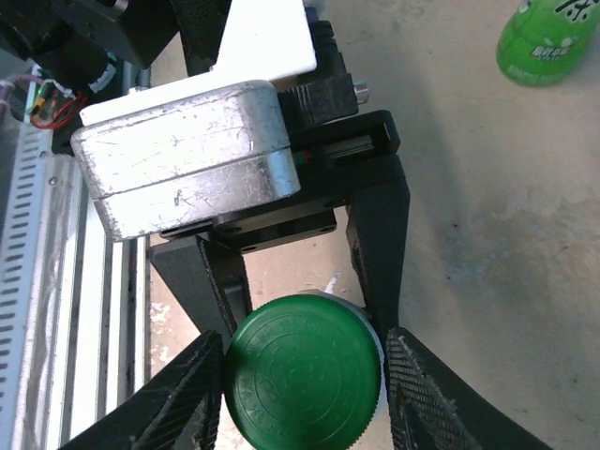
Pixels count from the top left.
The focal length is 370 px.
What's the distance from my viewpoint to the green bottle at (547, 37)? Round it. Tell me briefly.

About 0.29 m from the camera.

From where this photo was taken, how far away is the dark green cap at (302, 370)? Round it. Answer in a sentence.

The camera is 0.09 m from the dark green cap at (302, 370).

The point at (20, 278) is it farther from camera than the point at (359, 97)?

yes

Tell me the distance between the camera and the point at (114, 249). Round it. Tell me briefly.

Roughly 0.34 m.

